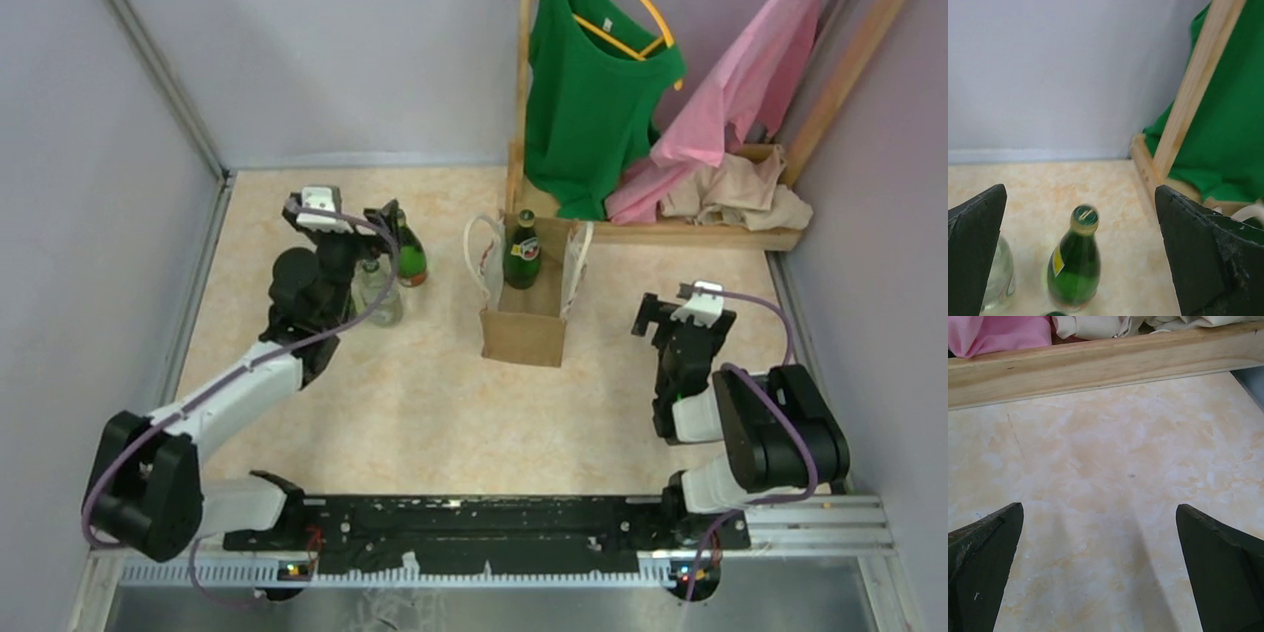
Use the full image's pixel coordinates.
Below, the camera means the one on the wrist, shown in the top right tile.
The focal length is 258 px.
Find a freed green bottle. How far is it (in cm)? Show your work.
Location: (1074, 266)
Edges: (1052, 252), (1100, 264)
Span in pixels = sqrt((1100 - 1052)^2 + (264 - 252)^2) = 49 px
Real span ≈ 5.7 cm
Depth = focal length * real span / span in pixels = 258 * 5.7 / 49 = 30.0 cm
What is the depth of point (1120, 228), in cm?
46.5
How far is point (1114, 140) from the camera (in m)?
0.625
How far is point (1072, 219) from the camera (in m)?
0.252
